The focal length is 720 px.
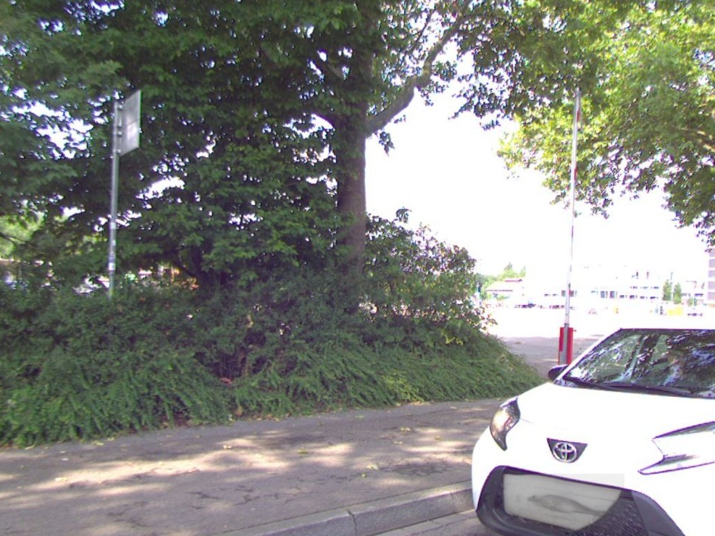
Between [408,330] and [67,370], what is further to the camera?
[408,330]

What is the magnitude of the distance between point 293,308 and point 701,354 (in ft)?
15.7

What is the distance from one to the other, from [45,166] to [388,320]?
5.65 m

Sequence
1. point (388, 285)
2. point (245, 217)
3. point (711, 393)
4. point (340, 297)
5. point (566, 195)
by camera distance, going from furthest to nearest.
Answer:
point (566, 195) > point (388, 285) > point (340, 297) > point (245, 217) > point (711, 393)

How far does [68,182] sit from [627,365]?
20.0ft

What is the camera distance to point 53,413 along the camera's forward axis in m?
6.64

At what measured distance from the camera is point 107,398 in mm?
6959

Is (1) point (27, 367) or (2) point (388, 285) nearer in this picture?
(1) point (27, 367)

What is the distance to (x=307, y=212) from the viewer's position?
9603mm

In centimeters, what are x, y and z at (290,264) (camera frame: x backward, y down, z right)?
(-931, -4, -87)

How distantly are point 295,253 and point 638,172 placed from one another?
23144 mm

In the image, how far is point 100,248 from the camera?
7891mm

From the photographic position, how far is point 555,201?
28868 mm

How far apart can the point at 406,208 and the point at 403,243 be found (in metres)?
0.64

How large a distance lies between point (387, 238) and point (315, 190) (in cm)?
168

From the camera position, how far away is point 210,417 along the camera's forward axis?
304 inches

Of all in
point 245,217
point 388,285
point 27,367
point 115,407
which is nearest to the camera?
point 27,367

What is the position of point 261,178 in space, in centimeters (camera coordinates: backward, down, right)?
(-1013, -120, -136)

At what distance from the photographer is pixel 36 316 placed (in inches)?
268

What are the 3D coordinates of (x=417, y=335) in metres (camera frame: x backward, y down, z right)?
(-10.61, 0.97, 0.88)

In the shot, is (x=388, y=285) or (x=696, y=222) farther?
(x=696, y=222)

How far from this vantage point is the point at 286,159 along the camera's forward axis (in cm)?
1046

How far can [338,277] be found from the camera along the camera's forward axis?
10071 millimetres
